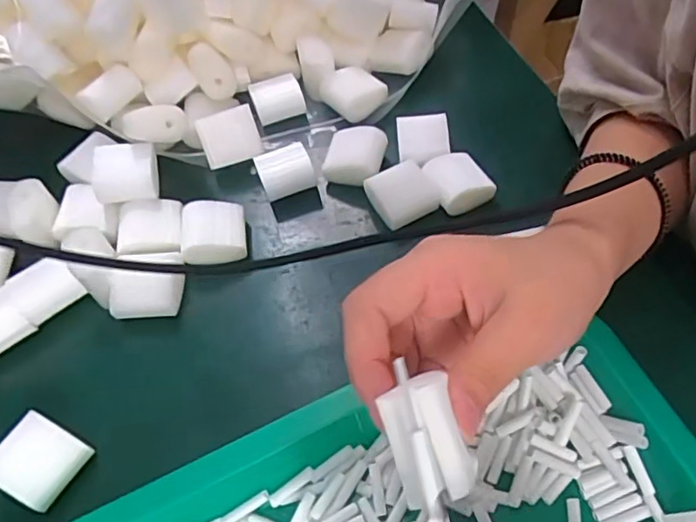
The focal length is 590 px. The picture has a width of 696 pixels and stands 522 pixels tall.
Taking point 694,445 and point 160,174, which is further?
point 160,174

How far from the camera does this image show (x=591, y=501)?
25.8cm

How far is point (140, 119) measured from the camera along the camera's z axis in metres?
0.37

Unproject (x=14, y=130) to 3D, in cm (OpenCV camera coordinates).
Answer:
(-23.7, -9.4, 45.2)

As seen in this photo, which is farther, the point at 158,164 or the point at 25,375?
the point at 158,164

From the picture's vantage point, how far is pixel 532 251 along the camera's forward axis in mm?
218

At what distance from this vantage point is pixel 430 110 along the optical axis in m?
0.39

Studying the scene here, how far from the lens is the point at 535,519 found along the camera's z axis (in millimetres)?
259

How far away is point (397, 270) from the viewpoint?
0.682 feet

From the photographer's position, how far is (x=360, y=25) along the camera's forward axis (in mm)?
425

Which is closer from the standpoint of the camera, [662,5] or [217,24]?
[662,5]

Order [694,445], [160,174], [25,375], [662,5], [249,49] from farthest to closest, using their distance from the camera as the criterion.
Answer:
[249,49] > [160,174] > [25,375] > [662,5] > [694,445]

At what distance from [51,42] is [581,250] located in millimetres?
343

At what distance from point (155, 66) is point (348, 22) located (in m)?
0.14

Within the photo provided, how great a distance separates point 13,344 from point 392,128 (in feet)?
0.86

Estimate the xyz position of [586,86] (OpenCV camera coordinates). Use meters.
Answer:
(0.138, -0.101, 0.331)

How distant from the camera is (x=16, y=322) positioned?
0.34m

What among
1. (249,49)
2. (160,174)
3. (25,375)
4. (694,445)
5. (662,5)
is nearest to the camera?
(694,445)

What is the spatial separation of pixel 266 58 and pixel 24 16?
14.6 cm

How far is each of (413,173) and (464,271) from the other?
17.0cm

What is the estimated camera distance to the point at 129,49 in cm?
39.0

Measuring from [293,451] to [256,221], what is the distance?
0.16 meters

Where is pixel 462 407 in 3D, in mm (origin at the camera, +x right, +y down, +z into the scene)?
(38, 48, 194)
